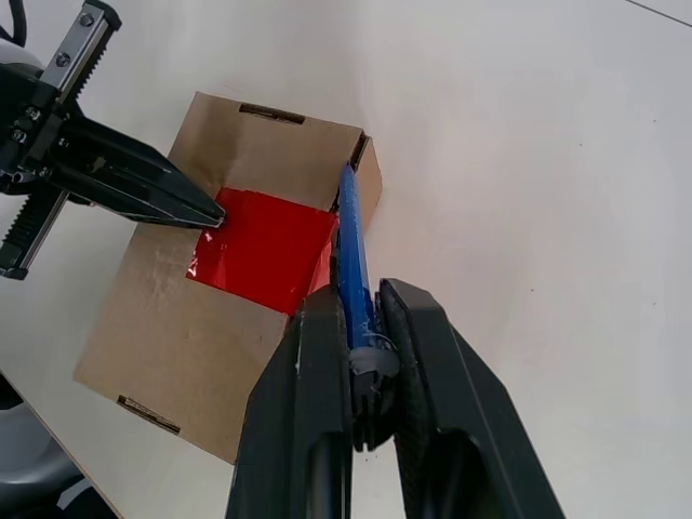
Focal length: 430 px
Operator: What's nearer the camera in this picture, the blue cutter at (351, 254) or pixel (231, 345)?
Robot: blue cutter at (351, 254)
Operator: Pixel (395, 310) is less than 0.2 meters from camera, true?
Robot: yes
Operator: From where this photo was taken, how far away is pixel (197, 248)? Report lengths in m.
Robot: 0.175
